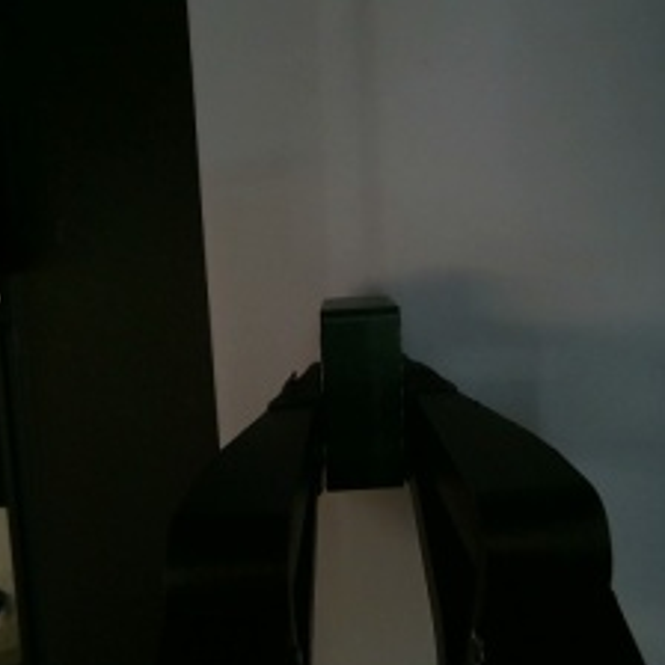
Query: what is distance of the board at pixel (518, 161) to the camera
(Unit: millimeters) No need to be exact. Write numbers in words.
Result: one hundred forty-six millimetres
Query: In this photo, does the point at (102, 173) lie less than 400 millimetres from the point the shot was taken from? Reply YES or NO.
Result: YES
Query: The point at (277, 339) closer than 100 millimetres to the lens? Reply YES or NO.
Result: NO
Query: Report the depth value at the point at (84, 497). (Unit: millimeters) No need to be exact. Write numbers in words.
Result: one hundred ninety-seven millimetres
Query: depth of the point at (289, 348)
(Unit: millimeters) No need to be exact. Write numbers in words.
Result: one hundred sixty-nine millimetres
Query: How far is the board at pixel (518, 161) from the point at (277, 339) in millimeters? No need to be exact. Write numbers in words.
Result: ninety-two millimetres
Query: Camera-to-point at (277, 316) range in millimeters? No need to be exact. Write numbers in words.
Result: one hundred sixty-nine millimetres
